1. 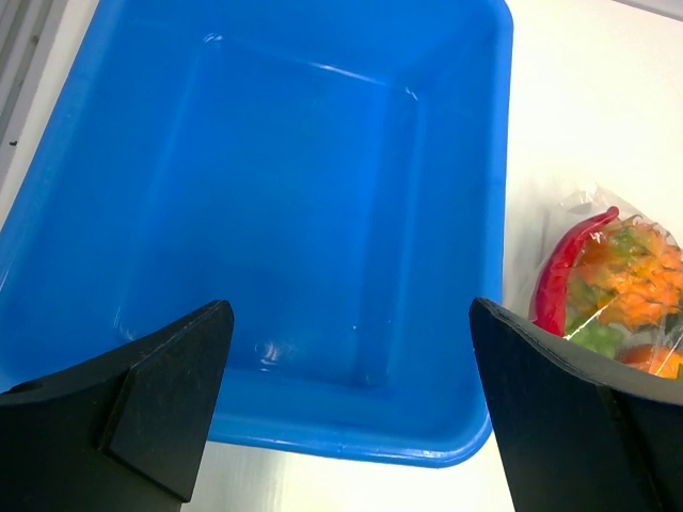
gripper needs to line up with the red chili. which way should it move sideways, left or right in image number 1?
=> right
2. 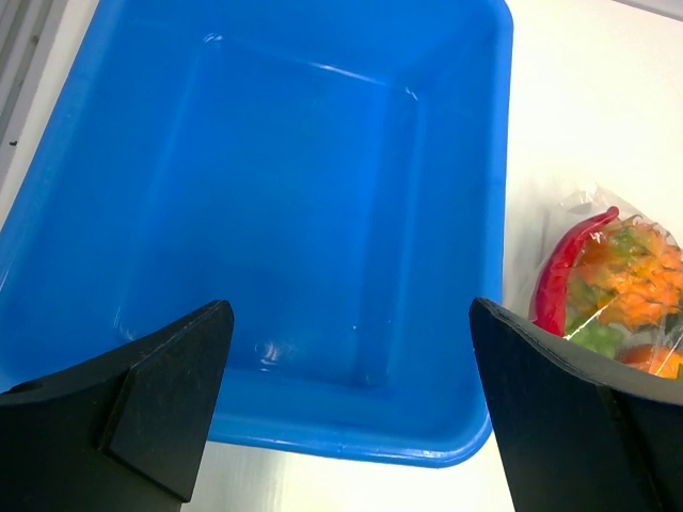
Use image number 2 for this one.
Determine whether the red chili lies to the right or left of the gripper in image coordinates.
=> right
